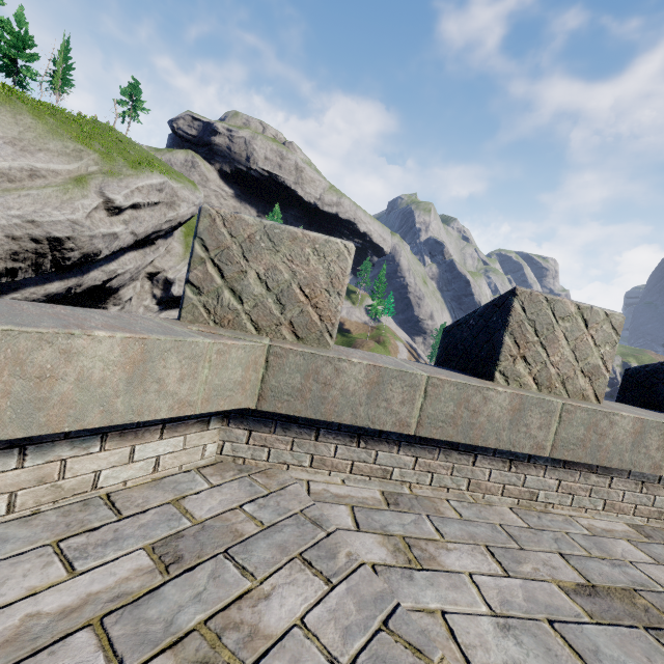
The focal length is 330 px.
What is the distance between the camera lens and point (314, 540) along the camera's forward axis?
2.05 metres

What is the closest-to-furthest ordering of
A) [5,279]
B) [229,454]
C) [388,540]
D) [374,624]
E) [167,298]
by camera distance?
[374,624] < [388,540] < [229,454] < [5,279] < [167,298]

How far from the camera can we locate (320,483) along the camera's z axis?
2.72 m

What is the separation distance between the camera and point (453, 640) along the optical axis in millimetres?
1595

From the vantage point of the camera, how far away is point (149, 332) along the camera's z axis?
6.48 ft

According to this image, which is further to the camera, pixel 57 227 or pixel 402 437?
pixel 57 227

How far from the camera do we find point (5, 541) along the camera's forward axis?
5.11 feet

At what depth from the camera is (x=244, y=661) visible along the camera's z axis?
1297 mm

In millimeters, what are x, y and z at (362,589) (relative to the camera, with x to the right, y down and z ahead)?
(161, 1354, 1743)

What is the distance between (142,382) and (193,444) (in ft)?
2.89

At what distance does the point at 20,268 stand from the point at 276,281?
33410mm

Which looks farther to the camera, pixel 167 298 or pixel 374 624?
pixel 167 298

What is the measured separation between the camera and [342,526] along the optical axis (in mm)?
2252

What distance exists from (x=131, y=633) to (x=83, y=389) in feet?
3.47

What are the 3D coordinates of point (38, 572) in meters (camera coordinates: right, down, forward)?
(-1.29, 1.05, 1.46)

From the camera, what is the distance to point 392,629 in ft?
5.16

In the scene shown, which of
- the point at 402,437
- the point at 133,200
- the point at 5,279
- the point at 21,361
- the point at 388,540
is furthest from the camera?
the point at 133,200

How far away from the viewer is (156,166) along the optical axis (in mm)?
37094

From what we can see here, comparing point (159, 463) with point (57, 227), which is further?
point (57, 227)

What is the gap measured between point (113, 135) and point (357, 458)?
47825 mm

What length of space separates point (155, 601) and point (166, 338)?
49.2 inches

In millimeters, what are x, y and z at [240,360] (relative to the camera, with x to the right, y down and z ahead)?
(-664, 206, 2400)

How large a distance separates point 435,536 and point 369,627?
3.29 ft
